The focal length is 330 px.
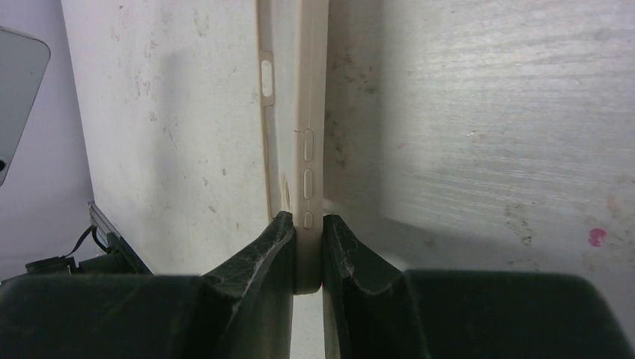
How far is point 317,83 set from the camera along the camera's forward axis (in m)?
0.115

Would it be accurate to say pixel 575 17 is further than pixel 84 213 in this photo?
No

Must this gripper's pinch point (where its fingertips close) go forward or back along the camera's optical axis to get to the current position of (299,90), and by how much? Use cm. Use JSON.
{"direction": "back", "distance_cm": 3.6}

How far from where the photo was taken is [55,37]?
656 mm

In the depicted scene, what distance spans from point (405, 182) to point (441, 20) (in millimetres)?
62

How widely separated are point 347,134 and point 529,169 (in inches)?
3.02

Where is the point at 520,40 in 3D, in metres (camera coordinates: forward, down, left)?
(0.098, -0.043, -0.063)

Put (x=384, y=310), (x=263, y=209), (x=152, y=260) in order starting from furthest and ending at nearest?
(x=152, y=260)
(x=263, y=209)
(x=384, y=310)

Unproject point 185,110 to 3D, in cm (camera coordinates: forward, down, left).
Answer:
(28.5, -6.1, 11.4)

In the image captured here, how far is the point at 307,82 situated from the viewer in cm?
11.4

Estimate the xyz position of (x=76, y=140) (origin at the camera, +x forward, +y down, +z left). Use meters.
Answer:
(0.716, -0.087, 0.533)

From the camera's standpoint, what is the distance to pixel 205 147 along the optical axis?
0.876 ft

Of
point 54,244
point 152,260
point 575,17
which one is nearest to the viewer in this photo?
point 575,17

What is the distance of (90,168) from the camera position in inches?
27.50

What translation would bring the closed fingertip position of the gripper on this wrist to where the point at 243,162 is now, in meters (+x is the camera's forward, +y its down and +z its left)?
(0.078, -0.030, 0.047)

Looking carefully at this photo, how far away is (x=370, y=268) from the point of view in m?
0.082

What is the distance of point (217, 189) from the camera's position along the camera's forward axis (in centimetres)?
26.4

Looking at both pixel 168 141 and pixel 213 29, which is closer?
pixel 213 29

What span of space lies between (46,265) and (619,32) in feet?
2.122

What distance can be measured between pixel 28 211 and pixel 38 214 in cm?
1.8

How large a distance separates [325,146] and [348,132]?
0.017 meters

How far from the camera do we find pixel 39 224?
2.311 ft

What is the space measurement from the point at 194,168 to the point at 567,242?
26.9cm

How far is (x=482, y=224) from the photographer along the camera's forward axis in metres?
0.116

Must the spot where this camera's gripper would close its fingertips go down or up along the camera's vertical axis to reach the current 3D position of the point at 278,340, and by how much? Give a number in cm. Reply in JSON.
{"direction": "down", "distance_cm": 2.3}

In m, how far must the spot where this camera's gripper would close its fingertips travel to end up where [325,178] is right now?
0.030

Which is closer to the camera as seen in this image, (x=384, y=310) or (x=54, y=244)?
(x=384, y=310)
